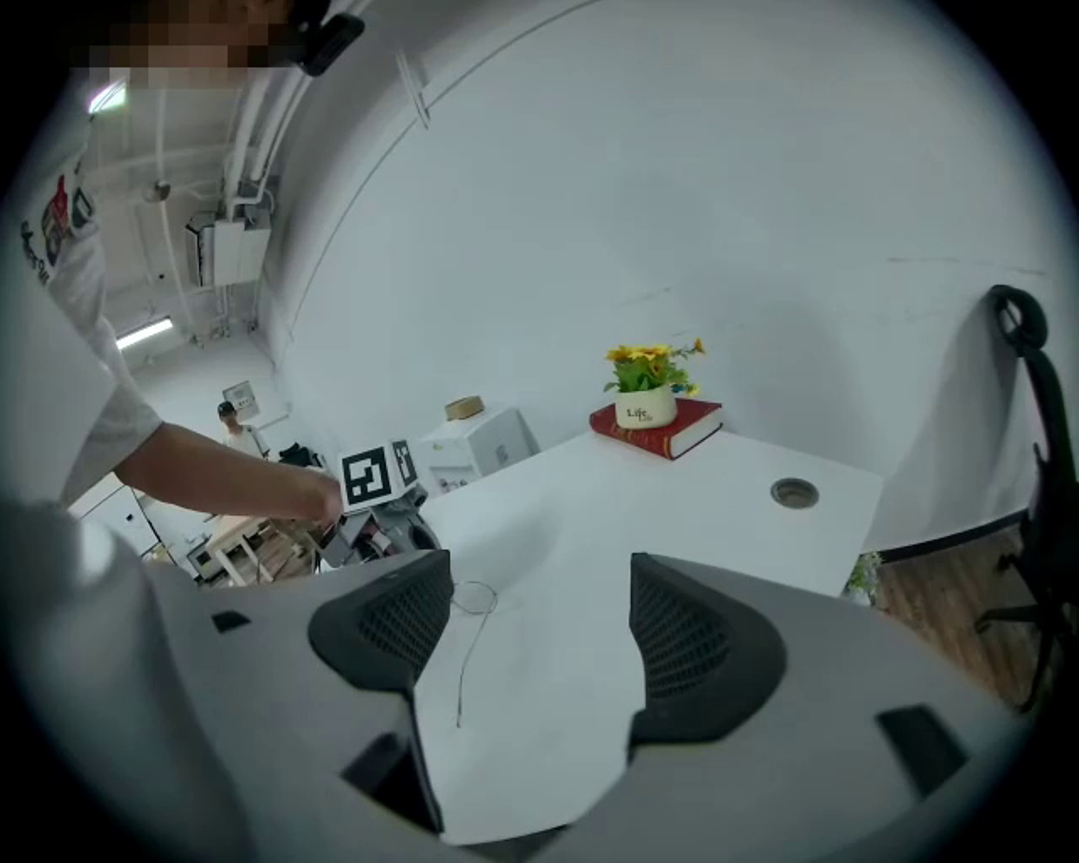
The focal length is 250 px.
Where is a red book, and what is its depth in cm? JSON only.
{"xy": [695, 423], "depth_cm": 43.3}
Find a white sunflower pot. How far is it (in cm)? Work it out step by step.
Location: (649, 408)
Endpoints: (615, 413), (677, 404)
Apparent size = sqrt((677 - 615)^2 + (413 - 404)^2) = 63 px
Physical size: about 12.5 cm
Distance from the camera = focal length * physical size / apparent size = 250 * 12.5 / 63 = 49.6 cm
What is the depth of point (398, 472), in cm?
25.0
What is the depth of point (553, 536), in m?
0.365
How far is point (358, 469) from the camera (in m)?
0.236
